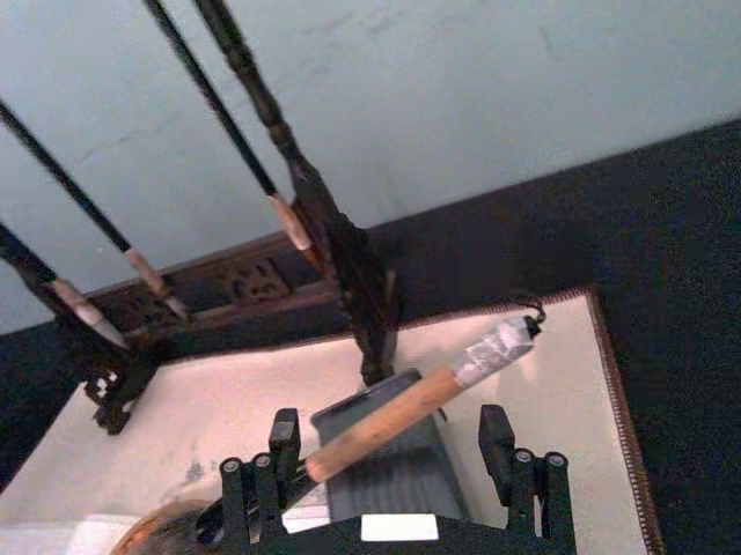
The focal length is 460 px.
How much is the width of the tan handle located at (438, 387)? 1.3 cm
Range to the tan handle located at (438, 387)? 18.0 cm
